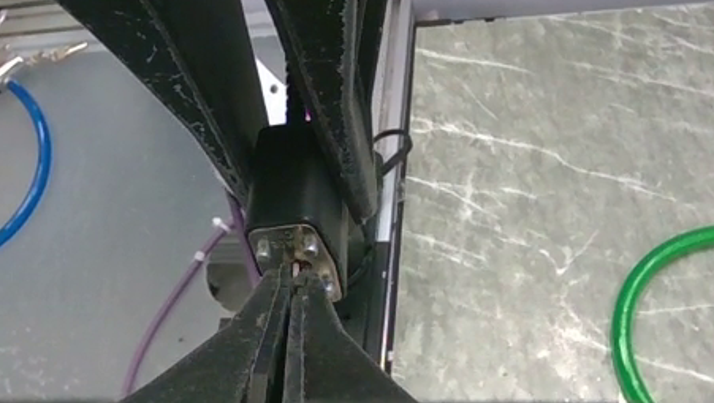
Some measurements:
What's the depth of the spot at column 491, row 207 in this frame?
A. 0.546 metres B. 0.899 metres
A
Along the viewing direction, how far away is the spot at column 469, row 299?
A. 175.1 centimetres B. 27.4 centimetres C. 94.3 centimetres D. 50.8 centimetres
D
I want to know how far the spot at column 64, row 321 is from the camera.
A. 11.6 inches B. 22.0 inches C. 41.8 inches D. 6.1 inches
B
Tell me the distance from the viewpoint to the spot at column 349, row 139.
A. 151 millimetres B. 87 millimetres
A
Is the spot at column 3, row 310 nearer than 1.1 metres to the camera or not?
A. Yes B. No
A
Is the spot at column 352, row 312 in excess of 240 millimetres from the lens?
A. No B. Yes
B
